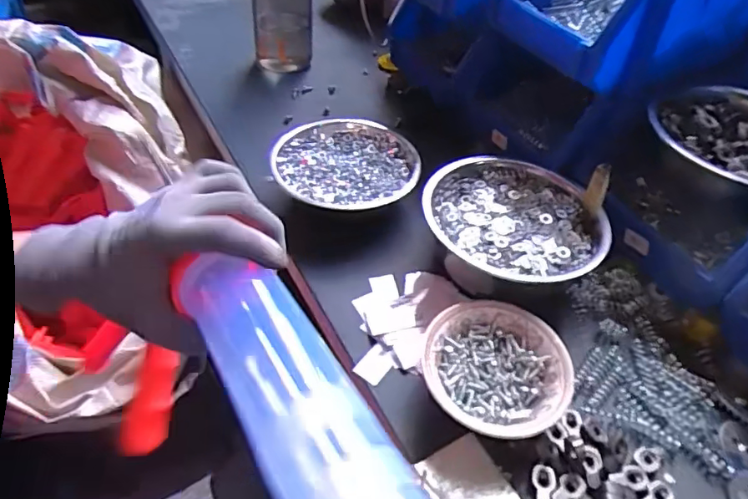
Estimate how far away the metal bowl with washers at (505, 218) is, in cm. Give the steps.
Edge pixels: (427, 225), (610, 225)
Physical size ≈ 19.5 cm
Size in the image = 610 - 427 = 183 px
Focal length ≈ 530 px
Depth = focal length · physical size / size in the image = 530 · 19.5 / 183 = 56.5 cm
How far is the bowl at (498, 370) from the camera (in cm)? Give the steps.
Edge pixels: (422, 370), (574, 370)
Physical size ≈ 12.8 cm
Size in the image = 574 - 422 = 152 px
Depth = focal length · physical size / size in the image = 530 · 12.8 / 152 = 44.6 cm
